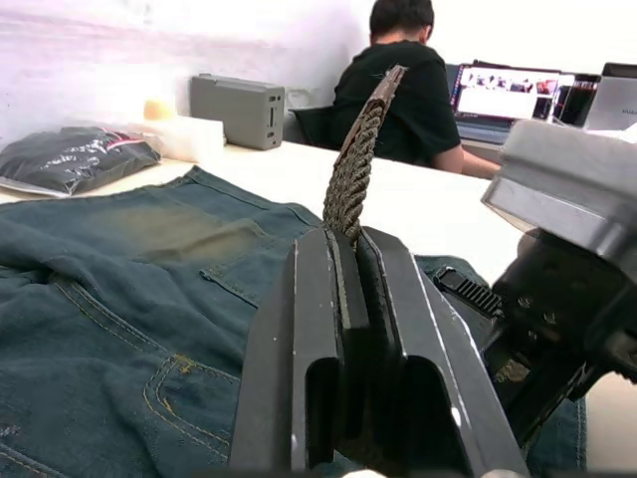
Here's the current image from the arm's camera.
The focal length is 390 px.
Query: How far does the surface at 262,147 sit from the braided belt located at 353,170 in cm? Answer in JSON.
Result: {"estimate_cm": 70}
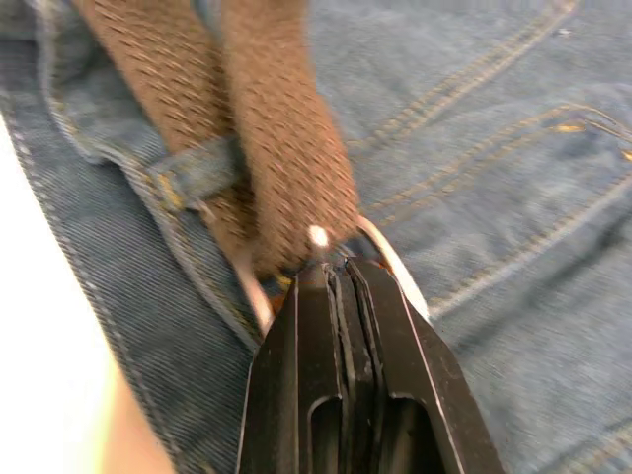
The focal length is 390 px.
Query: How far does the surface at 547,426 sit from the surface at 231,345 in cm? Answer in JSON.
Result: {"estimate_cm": 8}
